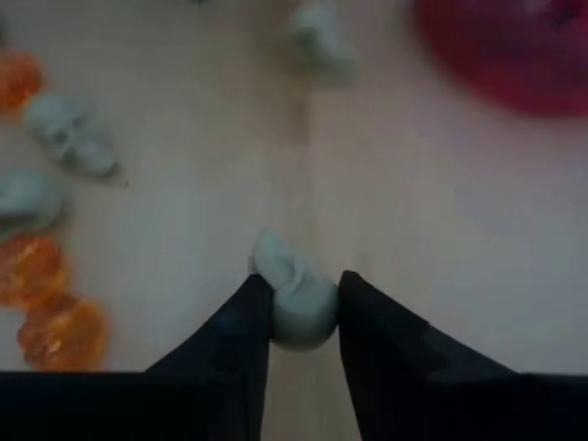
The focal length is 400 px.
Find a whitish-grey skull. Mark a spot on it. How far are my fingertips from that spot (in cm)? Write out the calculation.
Where the fingertips would meet: at (300, 289), depth ~ 10.9 cm
Whitish-grey skull: at (59, 124), depth ~ 12.9 cm
Ahead = object depth - fingertip depth = 12.9 - 10.9 = 2.0 cm
Right of the fingertips ~ -7.6 cm
Down from the fingertips ~ -5.0 cm
Distance = sqrt(ahead**2 + right**2 + down**2) = sqrt(2.0**2 + (-7.6)**2 + (-5.0)**2) = 9.3 cm
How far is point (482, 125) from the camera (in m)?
0.158
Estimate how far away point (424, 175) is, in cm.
14.9
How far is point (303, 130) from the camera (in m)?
0.153
